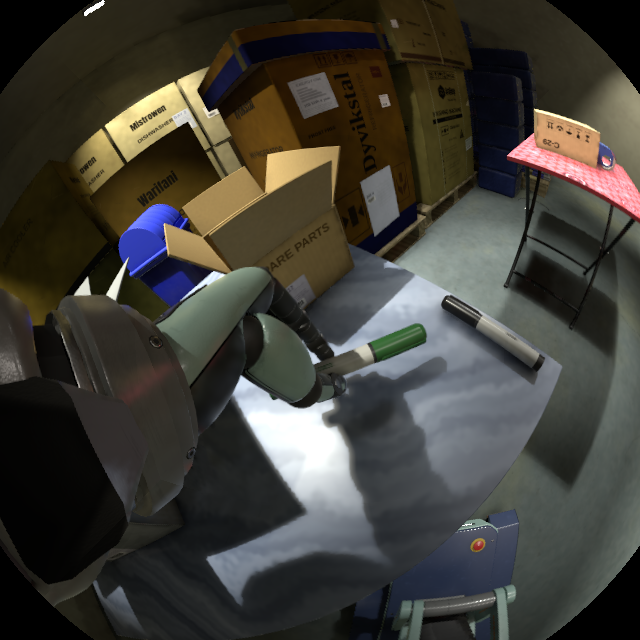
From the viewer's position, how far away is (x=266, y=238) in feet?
0.74

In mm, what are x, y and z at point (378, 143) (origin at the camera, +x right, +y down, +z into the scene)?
(272, -822, 862)

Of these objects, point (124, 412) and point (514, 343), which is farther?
point (514, 343)

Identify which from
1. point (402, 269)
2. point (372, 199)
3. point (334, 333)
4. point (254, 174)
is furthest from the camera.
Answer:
point (254, 174)

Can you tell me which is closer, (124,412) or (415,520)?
(124,412)

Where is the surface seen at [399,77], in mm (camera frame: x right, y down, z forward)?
(443, -1351, 757)

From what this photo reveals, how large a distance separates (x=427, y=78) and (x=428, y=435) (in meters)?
1.72

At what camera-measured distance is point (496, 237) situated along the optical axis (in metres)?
1.23

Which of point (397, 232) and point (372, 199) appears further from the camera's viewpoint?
point (397, 232)

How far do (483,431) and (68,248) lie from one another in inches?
91.77

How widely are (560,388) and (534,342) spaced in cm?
26.3

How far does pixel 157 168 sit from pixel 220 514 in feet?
5.85

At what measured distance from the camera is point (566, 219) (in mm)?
1076

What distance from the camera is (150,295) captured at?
171.3cm

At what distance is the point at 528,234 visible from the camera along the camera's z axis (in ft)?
3.76

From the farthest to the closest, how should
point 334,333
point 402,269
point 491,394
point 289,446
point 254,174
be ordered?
point 254,174 > point 402,269 > point 334,333 > point 289,446 > point 491,394

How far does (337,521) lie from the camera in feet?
0.51

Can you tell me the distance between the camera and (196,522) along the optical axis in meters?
0.18

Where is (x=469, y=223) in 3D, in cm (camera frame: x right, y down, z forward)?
(109.5, -70.7, 138.8)

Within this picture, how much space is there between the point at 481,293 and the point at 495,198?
1.23 metres

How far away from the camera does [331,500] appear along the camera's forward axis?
17.1 centimetres

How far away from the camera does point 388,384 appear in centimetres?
22.4

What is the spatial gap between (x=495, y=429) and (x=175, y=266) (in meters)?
1.26
